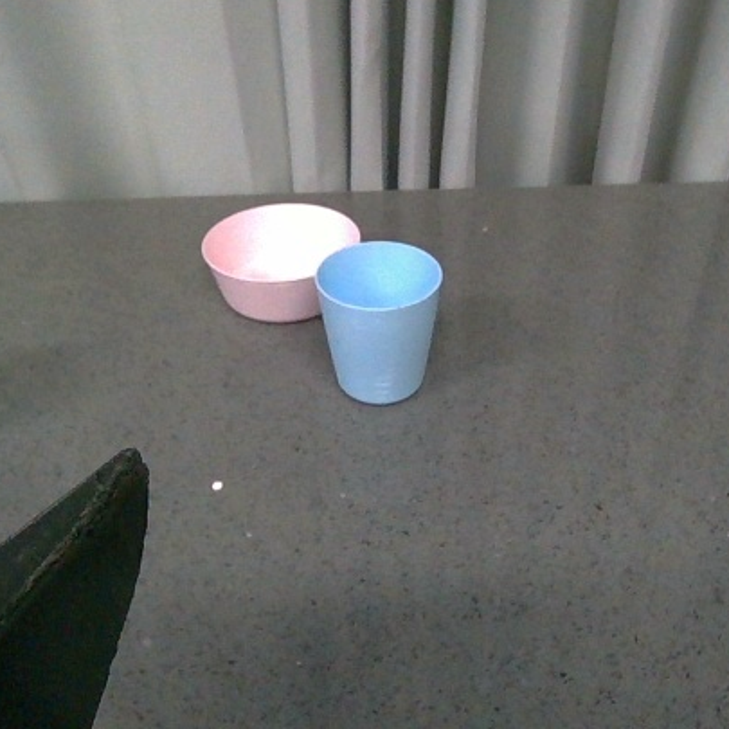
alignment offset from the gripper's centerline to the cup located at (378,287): 1.1 centimetres left and 15.5 centimetres down
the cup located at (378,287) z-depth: 46.9 centimetres
